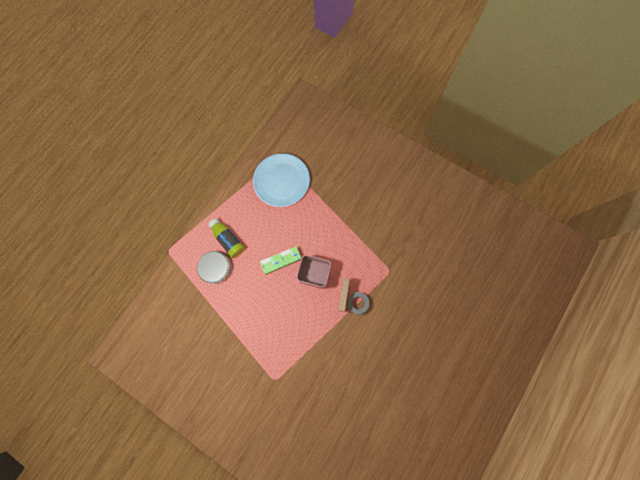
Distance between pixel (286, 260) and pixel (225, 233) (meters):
0.173
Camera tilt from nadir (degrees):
13
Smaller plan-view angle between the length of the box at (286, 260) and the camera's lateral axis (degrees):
23
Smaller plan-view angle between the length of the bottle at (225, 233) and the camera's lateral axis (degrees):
49
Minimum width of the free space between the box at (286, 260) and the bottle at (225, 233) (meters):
0.055
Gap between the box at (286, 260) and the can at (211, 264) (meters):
0.078
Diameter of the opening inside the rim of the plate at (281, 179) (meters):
0.149
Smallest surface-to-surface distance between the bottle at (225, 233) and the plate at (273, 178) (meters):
0.116
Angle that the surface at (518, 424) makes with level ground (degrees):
90
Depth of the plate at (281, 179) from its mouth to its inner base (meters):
0.012
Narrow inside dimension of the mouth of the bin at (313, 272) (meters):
0.064
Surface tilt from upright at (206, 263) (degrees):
90
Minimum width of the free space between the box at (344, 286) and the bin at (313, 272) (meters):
0.037
